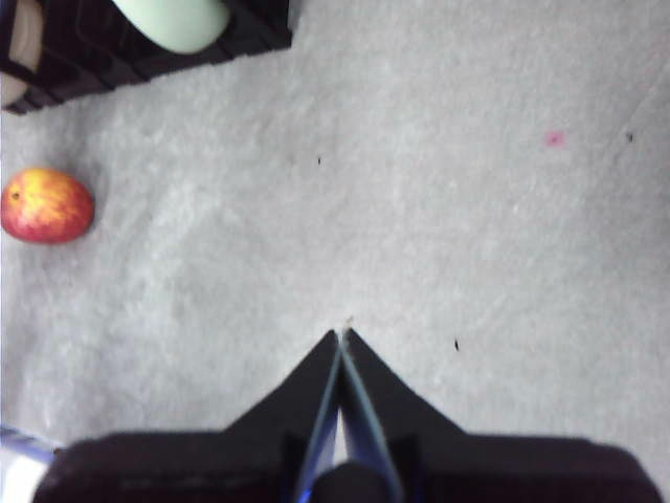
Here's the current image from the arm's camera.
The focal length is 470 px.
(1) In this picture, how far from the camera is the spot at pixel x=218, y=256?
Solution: 0.38 metres
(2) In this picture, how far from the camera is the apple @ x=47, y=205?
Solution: 0.42 metres
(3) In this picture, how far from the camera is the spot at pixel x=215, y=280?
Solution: 0.38 metres
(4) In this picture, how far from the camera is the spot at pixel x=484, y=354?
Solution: 0.27 metres
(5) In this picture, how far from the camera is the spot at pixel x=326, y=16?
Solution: 0.36 metres
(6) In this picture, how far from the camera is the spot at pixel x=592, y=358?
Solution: 0.25 metres
